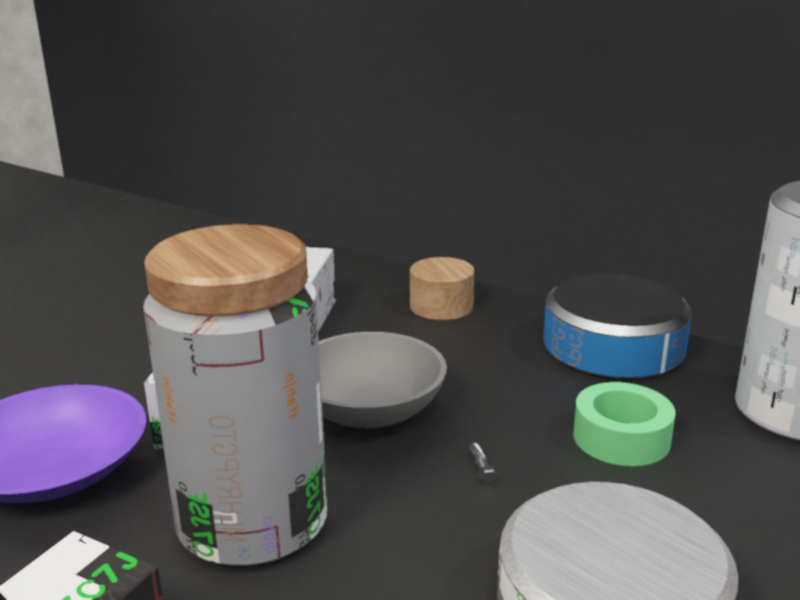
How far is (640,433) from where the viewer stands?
0.413 m

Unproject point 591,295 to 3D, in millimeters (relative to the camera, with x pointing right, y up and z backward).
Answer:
(116, 3, -521)

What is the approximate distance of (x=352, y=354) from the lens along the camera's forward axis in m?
0.495

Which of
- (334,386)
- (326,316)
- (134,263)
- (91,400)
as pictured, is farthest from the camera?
(134,263)

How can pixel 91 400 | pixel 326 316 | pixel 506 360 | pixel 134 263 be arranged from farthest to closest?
1. pixel 134 263
2. pixel 326 316
3. pixel 506 360
4. pixel 91 400

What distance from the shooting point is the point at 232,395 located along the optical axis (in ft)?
1.042

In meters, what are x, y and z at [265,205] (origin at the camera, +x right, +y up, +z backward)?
(-0.182, 0.128, -1.161)

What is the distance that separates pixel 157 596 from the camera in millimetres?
311

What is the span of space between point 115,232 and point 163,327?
455 mm

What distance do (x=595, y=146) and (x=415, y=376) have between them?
464 millimetres

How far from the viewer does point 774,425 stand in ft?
1.434

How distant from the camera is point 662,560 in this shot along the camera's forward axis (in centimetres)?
30.8

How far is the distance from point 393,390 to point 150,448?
0.133 m

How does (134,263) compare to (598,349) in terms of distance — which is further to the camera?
(134,263)

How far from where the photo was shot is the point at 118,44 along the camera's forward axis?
48.07 inches

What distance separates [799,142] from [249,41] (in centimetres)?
65.5

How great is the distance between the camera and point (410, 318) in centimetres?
57.5

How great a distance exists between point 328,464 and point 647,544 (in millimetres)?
166

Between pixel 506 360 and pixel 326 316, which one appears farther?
pixel 326 316

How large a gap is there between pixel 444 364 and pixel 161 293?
190 millimetres

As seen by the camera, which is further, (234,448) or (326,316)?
(326,316)

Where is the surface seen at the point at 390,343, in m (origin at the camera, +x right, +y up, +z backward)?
(-0.005, -0.025, -0.495)

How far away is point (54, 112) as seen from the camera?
1365 mm
